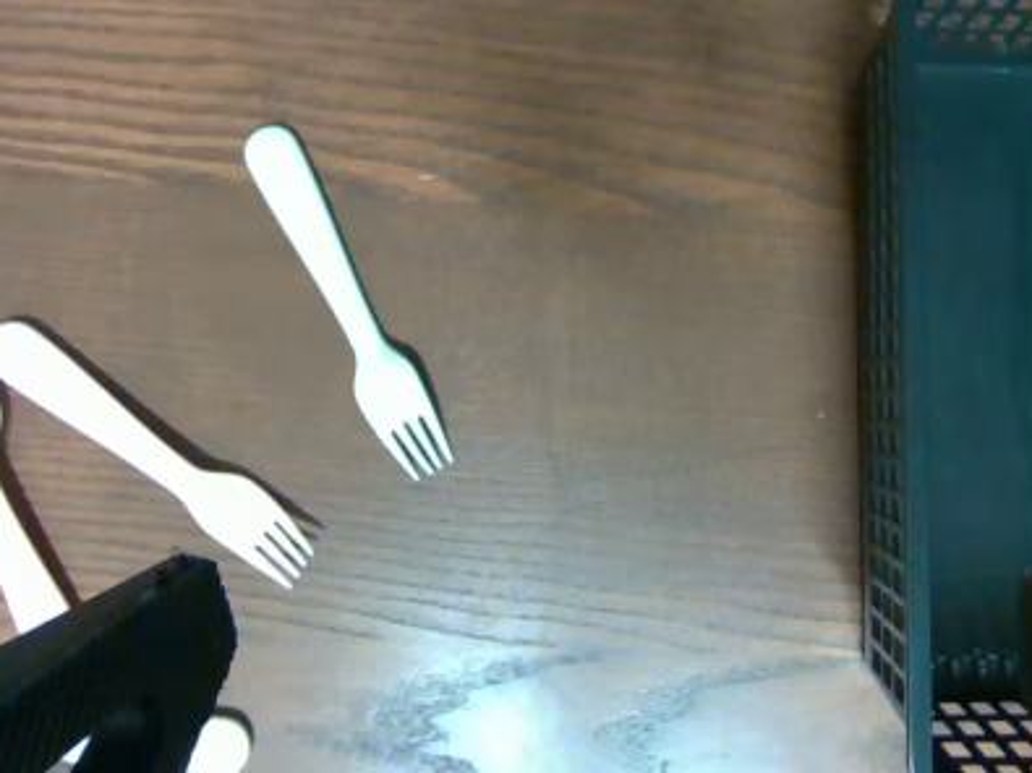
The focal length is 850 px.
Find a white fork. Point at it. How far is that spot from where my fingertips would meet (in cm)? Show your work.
Where the fingertips would meet: pixel (604, 604), depth ≈ 9.5 cm
White fork: pixel (393, 398), depth ≈ 34.4 cm
Ahead = object depth - fingertip depth = 34.4 - 9.5 = 24.9 cm
Right of the fingertips ≈ -8.8 cm
Down from the fingertips ≈ 0.4 cm
Distance = √(ahead² + right² + down²) = √(24.9² + (-8.8)² + 0.4²) = 26.4 cm
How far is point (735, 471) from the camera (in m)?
0.35
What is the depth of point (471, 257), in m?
0.36
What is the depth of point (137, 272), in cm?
35.1
